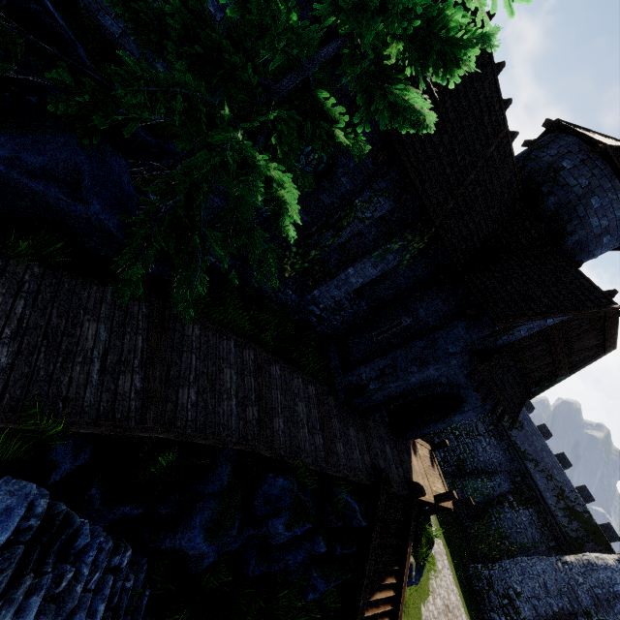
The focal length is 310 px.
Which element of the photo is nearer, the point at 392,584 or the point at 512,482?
the point at 392,584

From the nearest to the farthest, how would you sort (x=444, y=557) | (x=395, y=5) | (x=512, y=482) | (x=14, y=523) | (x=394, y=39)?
1. (x=395, y=5)
2. (x=14, y=523)
3. (x=394, y=39)
4. (x=444, y=557)
5. (x=512, y=482)

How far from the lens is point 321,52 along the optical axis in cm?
429

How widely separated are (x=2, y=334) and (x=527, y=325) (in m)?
11.9

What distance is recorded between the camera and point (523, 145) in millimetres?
14539

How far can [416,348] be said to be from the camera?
1074 centimetres

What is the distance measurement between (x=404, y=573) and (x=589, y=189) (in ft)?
50.7

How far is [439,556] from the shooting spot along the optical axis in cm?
2170

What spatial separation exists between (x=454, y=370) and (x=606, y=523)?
104 feet

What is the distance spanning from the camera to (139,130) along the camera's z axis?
4.60 m

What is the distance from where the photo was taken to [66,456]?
14.6 feet

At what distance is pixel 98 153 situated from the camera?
165 inches

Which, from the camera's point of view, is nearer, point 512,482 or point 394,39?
point 394,39

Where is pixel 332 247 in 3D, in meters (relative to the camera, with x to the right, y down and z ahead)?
(0.72, -1.98, 9.84)

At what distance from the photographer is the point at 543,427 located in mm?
33312

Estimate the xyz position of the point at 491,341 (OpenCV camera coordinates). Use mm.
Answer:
(5713, 990, 9750)

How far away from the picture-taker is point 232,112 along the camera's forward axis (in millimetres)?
3963

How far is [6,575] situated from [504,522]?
37.0 m

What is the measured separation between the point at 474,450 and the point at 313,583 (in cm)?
3147

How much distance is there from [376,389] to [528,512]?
2874cm

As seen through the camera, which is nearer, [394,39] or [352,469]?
[394,39]

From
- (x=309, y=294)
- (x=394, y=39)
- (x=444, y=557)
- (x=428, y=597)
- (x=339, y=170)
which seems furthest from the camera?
(x=444, y=557)

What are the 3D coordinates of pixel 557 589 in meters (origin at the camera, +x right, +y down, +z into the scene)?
(17.87, 20.17, 22.38)
